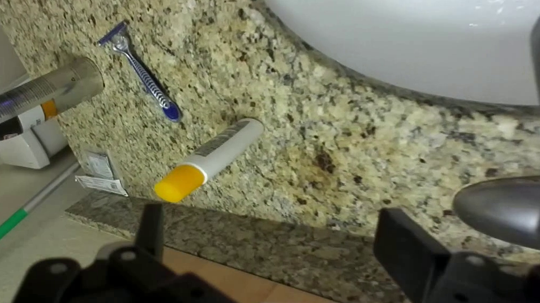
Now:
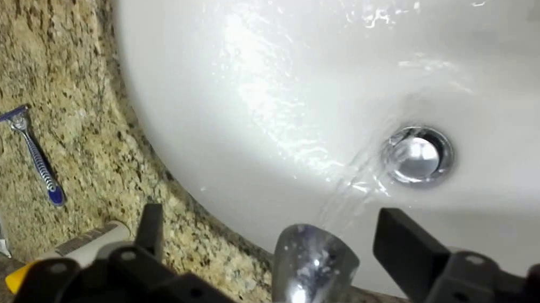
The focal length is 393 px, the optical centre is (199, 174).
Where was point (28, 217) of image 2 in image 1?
[141, 148]
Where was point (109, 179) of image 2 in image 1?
[232, 73]
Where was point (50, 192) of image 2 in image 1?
[164, 110]
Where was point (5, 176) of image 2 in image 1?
[110, 112]
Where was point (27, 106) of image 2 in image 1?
[125, 21]
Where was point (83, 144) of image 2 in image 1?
[196, 41]
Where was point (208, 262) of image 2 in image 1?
[373, 130]
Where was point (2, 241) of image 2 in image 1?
[117, 182]
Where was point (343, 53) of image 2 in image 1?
out of view
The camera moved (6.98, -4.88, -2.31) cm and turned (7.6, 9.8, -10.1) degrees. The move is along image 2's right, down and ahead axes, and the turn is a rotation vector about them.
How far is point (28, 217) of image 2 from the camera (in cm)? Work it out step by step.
In image 1: (141, 148)
Lens distortion: small
With the camera's turn undone = (141, 148) rotated by (-7.6, -9.8, 10.1) degrees = (71, 184)
Parallax in x = 71 - 28 = 43 px
Pixels from centre = 71 - 199 = -128 px
Depth = (focal length · move right - pixels from centre · move ahead) / parallax = (393 · 6.98 - (-128) · (-2.31)) / 43 = (2743.14 - 295.68) / 43 = 2447.46 / 43 = 56.9 cm
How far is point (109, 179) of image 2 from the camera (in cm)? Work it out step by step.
In image 1: (232, 73)
Lens distortion: small
With the camera's turn undone = (232, 73) rotated by (-7.6, -9.8, 10.1) degrees = (177, 128)
Parallax in x = 177 - 109 = 68 px
Pixels from centre = 177 - 199 = -22 px
Depth = (focal length · move right - pixels from centre · move ahead) / parallax = (393 · 6.98 - (-22) · (-2.31)) / 68 = (2743.14 - 50.82) / 68 = 2692.32 / 68 = 39.6 cm
